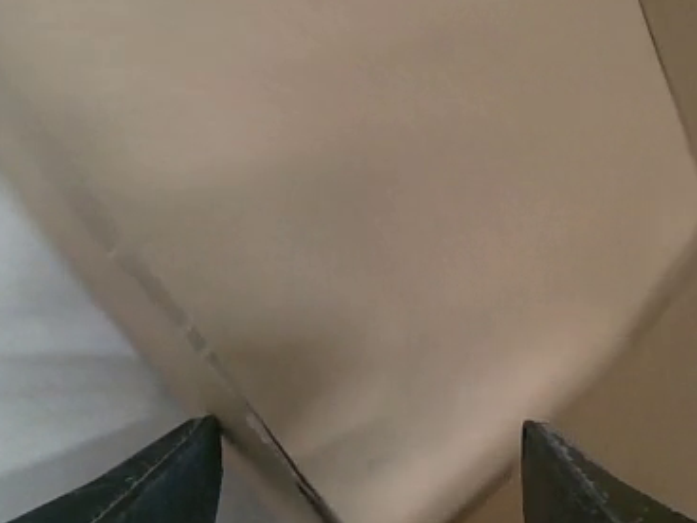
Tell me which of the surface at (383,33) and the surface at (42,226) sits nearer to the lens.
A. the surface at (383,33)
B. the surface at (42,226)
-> B. the surface at (42,226)
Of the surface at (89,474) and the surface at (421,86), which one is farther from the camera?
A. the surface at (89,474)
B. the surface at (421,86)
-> B. the surface at (421,86)
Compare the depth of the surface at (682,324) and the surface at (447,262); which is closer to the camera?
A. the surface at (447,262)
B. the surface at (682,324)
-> A. the surface at (447,262)
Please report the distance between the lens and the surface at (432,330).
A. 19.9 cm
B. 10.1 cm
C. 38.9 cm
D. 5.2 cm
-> A. 19.9 cm
